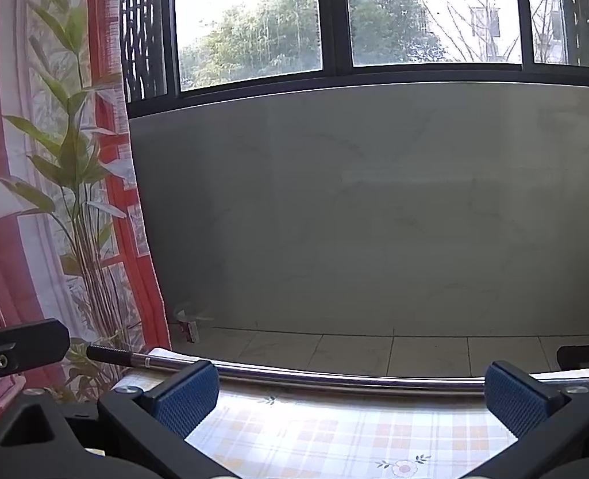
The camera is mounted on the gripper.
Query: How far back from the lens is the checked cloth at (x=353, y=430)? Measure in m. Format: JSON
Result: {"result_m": 0.54}
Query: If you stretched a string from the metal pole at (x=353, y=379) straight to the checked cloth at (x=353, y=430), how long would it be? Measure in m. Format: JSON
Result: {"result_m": 0.09}
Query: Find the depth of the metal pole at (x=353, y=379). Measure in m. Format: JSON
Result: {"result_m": 0.62}
